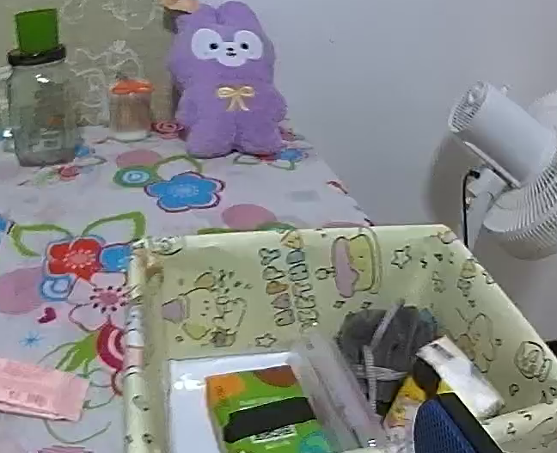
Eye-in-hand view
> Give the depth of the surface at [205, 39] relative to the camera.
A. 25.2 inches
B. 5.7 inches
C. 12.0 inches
A. 25.2 inches
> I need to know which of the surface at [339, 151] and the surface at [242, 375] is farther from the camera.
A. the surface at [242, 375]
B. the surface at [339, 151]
B. the surface at [339, 151]
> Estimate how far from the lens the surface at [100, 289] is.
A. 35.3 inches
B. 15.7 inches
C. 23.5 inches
B. 15.7 inches
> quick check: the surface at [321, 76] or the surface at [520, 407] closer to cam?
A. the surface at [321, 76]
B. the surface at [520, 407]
B. the surface at [520, 407]
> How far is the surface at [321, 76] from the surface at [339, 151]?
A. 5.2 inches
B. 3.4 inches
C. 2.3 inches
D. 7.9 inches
A. 5.2 inches
